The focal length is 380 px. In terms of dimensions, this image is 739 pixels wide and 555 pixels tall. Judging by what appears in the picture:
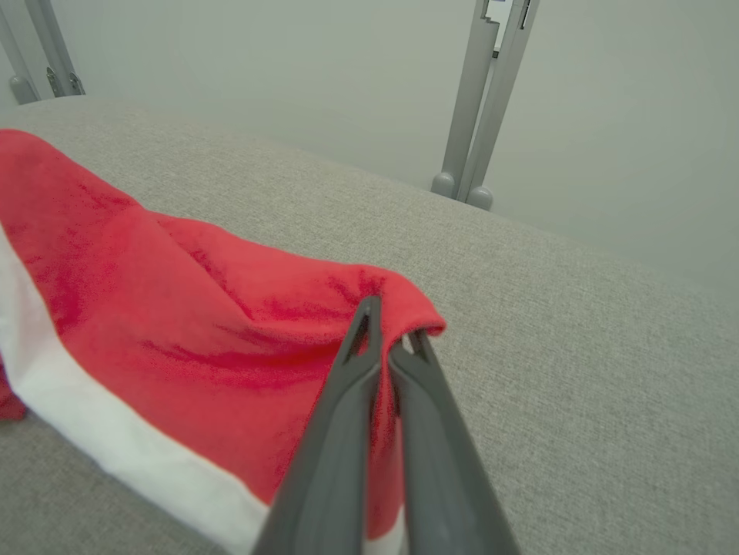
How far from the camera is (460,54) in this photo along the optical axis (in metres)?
0.543

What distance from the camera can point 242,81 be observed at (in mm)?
735

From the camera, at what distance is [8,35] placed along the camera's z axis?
811 millimetres

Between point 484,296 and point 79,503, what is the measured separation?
0.746 feet

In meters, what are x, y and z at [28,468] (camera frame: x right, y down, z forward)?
(-0.142, 0.080, 0.152)

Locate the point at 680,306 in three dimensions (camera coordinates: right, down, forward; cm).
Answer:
(22.2, 2.1, 26.5)

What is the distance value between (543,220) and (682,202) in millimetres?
182

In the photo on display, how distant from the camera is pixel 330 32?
23.84 inches

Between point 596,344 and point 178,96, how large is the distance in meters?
0.936

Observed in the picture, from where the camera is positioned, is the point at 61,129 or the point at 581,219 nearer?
the point at 61,129

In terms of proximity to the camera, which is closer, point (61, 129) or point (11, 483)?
point (11, 483)

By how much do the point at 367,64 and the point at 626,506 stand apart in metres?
0.642

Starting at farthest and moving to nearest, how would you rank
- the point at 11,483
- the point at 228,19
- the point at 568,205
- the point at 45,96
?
the point at 45,96 → the point at 228,19 → the point at 568,205 → the point at 11,483

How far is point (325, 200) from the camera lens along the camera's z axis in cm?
31.8

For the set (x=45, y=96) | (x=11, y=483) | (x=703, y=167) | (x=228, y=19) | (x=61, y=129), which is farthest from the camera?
(x=45, y=96)

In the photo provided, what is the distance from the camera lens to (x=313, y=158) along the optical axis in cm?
39.2

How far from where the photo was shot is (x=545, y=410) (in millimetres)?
188

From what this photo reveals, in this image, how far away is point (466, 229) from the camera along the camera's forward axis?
0.315 metres

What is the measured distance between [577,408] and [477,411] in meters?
0.053

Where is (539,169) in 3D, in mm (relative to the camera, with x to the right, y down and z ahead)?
(259, -165, 576)

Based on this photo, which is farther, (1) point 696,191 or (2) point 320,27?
(2) point 320,27

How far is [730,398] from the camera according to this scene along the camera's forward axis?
20.5 centimetres

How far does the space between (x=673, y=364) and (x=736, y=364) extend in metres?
0.047
